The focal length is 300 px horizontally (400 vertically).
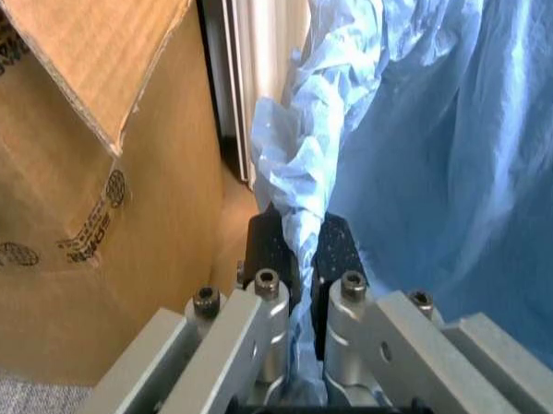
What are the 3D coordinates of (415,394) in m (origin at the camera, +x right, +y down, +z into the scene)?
(0.032, 0.032, 0.069)

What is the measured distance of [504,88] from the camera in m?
0.165

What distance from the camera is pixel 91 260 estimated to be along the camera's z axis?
24.0 cm

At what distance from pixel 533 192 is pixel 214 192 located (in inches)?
18.53

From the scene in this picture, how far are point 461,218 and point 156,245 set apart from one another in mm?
302

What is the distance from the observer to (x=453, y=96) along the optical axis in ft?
0.587

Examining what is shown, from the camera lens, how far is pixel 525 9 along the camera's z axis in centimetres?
15.2

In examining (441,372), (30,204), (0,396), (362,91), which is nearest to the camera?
(441,372)

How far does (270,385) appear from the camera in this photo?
9.7 cm

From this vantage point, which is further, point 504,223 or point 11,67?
point 504,223

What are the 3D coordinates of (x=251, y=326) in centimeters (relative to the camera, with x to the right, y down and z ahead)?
(-0.7, 2.4, 7.9)

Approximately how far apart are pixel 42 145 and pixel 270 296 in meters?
0.187

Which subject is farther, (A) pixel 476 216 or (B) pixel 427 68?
(A) pixel 476 216

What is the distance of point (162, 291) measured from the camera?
0.365 meters

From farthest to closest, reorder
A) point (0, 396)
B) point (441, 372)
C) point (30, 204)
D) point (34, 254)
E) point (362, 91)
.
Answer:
point (0, 396)
point (34, 254)
point (30, 204)
point (362, 91)
point (441, 372)

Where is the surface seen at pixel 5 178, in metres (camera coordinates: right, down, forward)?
(-0.168, -0.013, 0.178)

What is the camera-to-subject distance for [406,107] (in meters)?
0.184

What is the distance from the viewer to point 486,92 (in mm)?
171

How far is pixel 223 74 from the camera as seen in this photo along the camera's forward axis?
546 mm

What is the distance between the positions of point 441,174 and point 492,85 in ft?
0.165

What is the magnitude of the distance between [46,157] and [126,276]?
123 mm

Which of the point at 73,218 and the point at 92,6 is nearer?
the point at 92,6

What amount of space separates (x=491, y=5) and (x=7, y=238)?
32.8 cm
